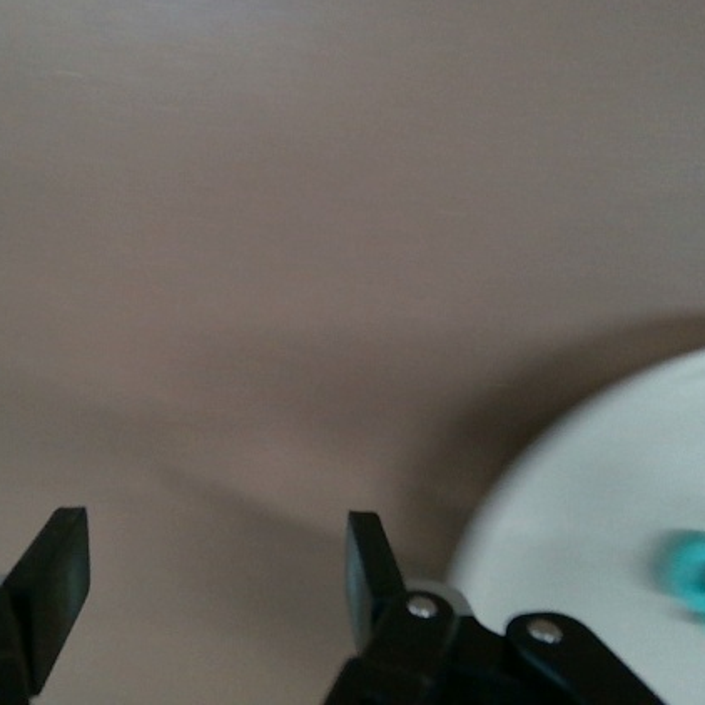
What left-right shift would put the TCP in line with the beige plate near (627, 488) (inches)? 5.0 in right.
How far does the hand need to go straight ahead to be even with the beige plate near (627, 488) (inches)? 1.6 in.
